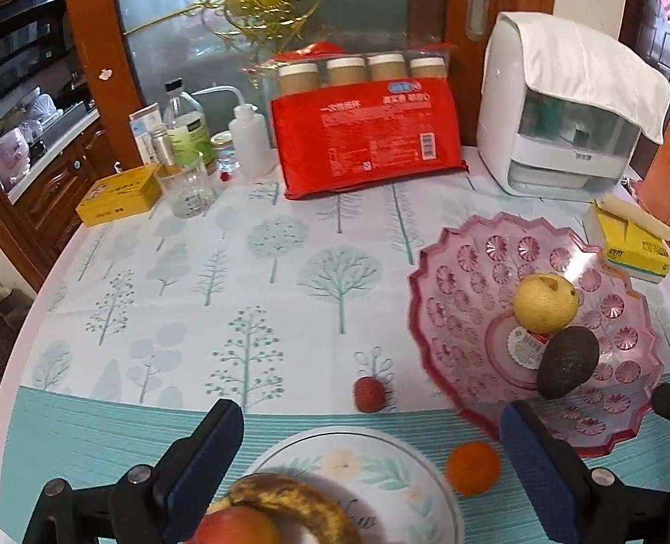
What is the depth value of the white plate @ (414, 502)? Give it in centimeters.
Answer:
I'd estimate 23.3 centimetres.
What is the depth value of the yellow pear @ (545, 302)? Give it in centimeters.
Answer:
I'd estimate 28.8 centimetres.
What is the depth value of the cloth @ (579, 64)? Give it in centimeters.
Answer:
I'd estimate 30.2 centimetres.
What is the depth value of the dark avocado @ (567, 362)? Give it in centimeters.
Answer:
I'd estimate 25.0 centimetres.
